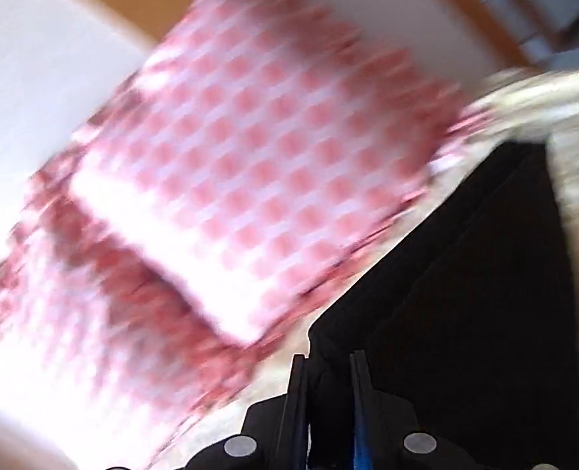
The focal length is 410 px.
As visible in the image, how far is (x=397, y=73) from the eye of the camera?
455mm

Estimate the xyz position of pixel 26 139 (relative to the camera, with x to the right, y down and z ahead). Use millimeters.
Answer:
(-439, -164, 568)

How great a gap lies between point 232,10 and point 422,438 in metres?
0.467

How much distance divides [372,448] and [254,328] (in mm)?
444

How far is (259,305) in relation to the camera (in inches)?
19.24

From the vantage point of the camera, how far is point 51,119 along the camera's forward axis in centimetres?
56.0

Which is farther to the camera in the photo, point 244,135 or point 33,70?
point 33,70

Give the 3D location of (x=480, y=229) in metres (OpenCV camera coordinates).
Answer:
(0.071, -0.003, 0.142)

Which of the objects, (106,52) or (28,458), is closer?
(106,52)

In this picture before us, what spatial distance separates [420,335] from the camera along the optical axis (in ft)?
0.408

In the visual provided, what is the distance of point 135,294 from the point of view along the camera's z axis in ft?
1.917

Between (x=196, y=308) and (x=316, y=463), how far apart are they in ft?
1.756

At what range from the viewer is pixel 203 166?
1.464ft

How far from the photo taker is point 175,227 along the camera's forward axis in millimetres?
472

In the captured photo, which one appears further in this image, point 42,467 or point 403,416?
point 42,467

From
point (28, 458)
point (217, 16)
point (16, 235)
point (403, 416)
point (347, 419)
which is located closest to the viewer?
point (403, 416)

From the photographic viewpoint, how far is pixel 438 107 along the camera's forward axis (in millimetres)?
451

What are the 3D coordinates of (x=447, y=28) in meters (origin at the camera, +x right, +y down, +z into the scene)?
(0.232, -0.322, 0.539)

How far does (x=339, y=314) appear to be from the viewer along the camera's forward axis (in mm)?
134

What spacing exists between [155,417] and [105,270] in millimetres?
234

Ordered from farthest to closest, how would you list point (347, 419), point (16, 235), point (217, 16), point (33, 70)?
1. point (16, 235)
2. point (33, 70)
3. point (217, 16)
4. point (347, 419)

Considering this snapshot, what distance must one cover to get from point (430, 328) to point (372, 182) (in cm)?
31.4

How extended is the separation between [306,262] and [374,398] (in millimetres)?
370
